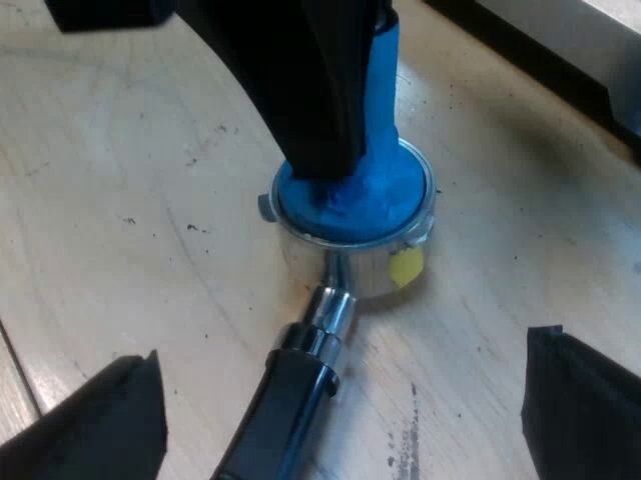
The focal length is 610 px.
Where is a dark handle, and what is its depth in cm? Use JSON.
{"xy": [276, 434], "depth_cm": 18.4}
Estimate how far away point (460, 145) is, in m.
0.277
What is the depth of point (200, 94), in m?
0.305
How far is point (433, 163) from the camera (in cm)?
27.2
